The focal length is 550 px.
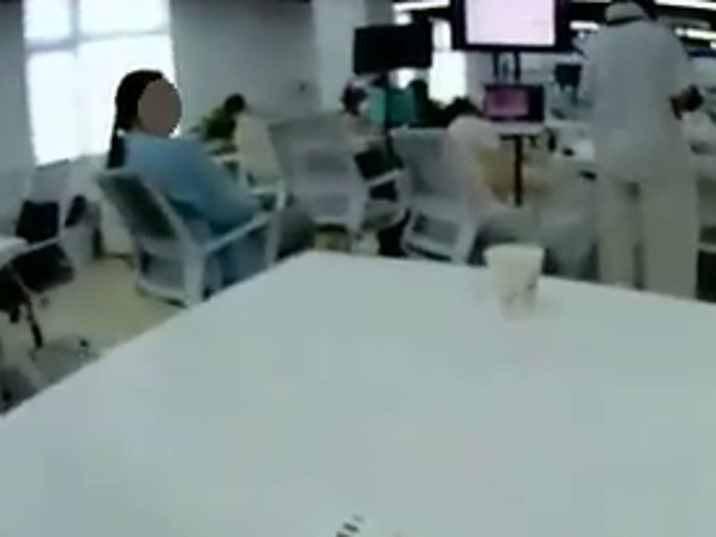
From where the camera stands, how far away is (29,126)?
4.18m

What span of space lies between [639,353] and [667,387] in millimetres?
79

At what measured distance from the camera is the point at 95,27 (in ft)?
14.88

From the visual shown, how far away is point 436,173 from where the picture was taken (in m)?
2.25

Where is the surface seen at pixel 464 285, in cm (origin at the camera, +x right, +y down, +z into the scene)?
(16.3, 2.5, 83.8)

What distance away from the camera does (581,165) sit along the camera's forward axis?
2320mm

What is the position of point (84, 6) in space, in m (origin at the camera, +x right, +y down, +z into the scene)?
(-2.639, -2.583, 4.399)

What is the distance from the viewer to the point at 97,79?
466.4 cm

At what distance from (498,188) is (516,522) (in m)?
2.09

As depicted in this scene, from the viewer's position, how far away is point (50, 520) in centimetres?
39.4

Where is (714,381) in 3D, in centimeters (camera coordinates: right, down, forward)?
(38.6, 11.2, 50.1)

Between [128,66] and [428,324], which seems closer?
[428,324]

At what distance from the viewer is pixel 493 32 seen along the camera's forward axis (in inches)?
99.64

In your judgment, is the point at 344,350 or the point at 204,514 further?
the point at 344,350

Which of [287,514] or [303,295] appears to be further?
[303,295]

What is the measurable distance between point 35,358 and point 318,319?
207.5 centimetres

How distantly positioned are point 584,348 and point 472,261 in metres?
1.52

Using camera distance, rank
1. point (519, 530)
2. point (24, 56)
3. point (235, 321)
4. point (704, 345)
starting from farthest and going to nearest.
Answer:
point (24, 56)
point (235, 321)
point (704, 345)
point (519, 530)

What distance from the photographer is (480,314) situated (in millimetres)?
728

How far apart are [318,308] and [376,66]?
3333mm

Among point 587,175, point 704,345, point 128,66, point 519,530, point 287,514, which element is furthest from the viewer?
point 128,66

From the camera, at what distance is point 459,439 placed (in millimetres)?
463

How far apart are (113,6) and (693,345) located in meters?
5.66
